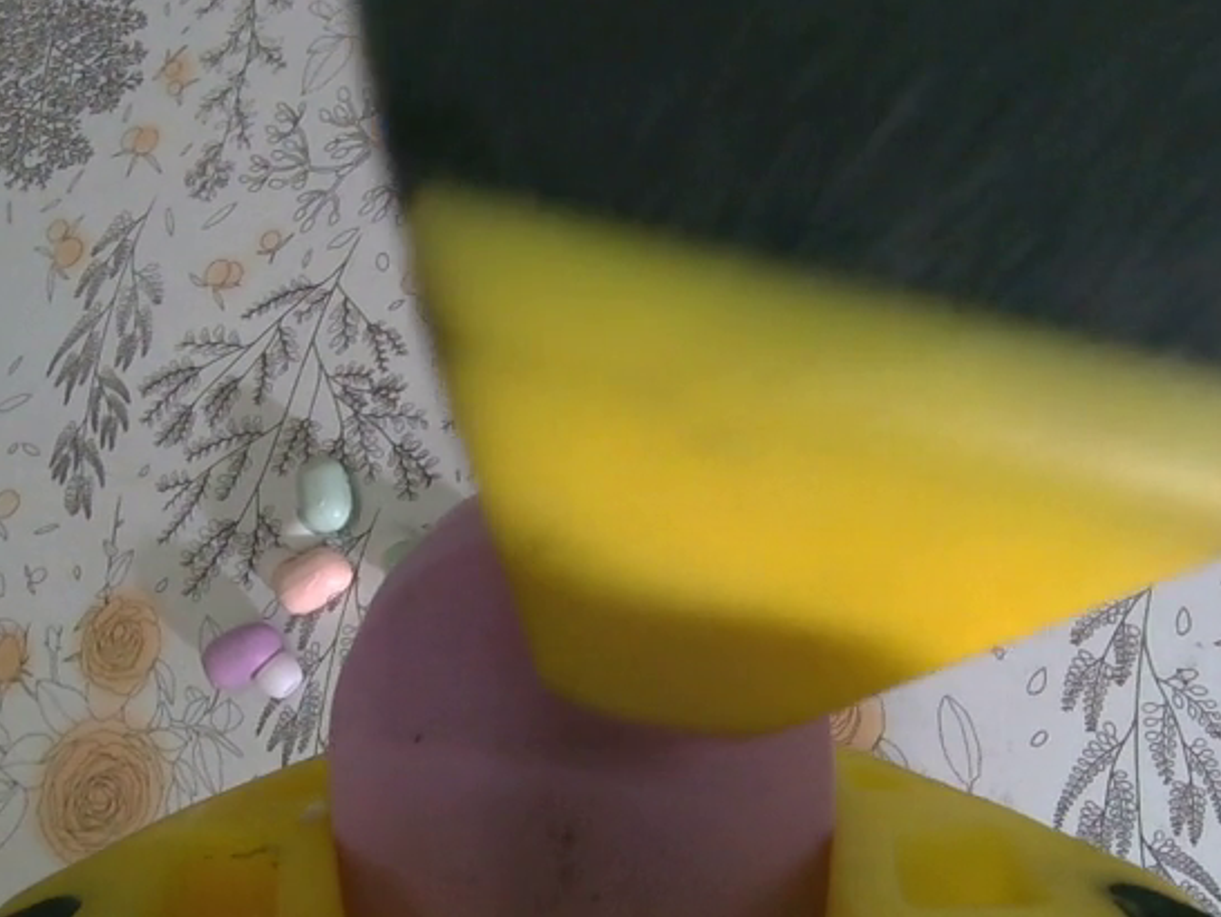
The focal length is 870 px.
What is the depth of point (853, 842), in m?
0.065
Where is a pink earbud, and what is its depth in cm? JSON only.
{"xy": [316, 578], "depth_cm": 23.6}
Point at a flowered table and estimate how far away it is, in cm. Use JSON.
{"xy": [57, 273], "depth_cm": 29.7}
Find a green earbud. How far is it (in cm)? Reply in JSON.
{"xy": [325, 495], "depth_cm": 24.4}
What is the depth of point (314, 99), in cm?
29.8
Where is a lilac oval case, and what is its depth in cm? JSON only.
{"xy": [446, 835], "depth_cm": 6.4}
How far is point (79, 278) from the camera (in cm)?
29.5
